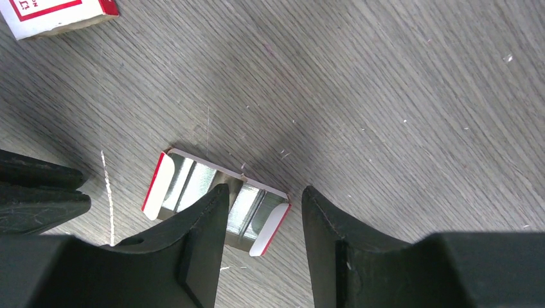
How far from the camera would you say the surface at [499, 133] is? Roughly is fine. Around 14 centimetres.
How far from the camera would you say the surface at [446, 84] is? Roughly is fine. Around 13 centimetres.
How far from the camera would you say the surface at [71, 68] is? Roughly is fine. Around 13 centimetres.
